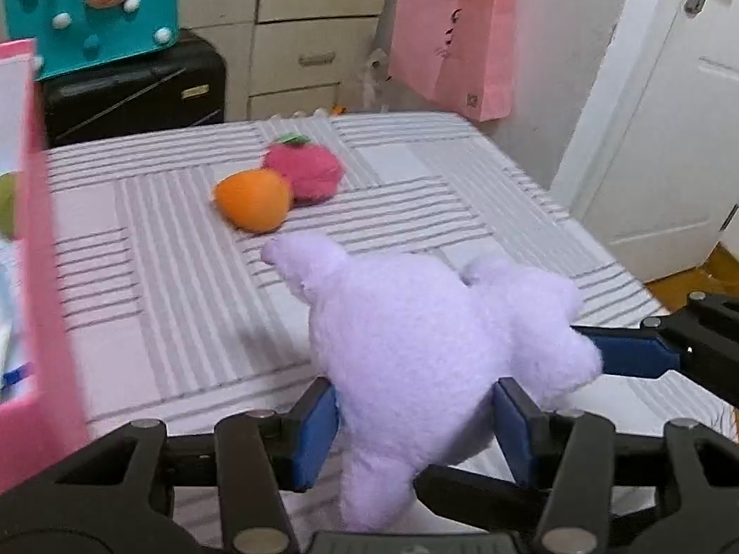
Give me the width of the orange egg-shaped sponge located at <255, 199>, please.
Looks like 5.2 cm.

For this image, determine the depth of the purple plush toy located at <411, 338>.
Depth: 15.1 cm.

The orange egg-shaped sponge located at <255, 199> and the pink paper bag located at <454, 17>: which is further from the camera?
the pink paper bag

